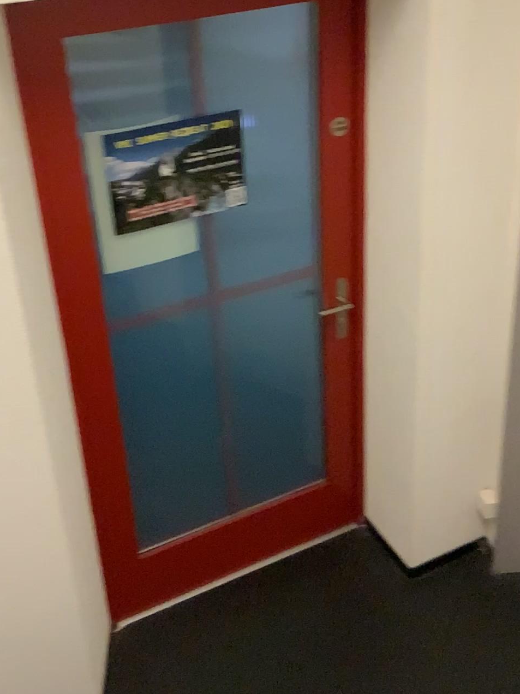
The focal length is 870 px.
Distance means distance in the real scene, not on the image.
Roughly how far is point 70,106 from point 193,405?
168cm

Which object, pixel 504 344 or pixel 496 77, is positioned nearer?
pixel 496 77

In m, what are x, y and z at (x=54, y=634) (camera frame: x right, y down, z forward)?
(-0.59, 0.82, 2.55)

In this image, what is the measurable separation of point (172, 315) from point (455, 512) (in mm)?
1246

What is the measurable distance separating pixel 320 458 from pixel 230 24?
5.33 feet

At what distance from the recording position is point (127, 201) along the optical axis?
7.95 ft

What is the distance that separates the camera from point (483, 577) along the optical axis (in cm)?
315

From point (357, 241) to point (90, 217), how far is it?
34.6 inches

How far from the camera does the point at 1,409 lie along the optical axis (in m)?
2.14

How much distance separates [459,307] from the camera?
2769mm

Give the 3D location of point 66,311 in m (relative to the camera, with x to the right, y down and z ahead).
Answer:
(-0.55, -0.10, 2.46)

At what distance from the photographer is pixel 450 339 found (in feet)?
9.20

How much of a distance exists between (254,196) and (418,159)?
0.54 m

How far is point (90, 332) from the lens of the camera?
2.56 meters

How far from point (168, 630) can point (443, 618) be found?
3.02 ft

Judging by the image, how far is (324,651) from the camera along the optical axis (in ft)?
9.61

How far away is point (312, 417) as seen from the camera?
3204mm

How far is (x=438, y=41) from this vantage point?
7.37 feet

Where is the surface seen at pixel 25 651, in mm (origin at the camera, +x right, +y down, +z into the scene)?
(-663, 855, 2528)
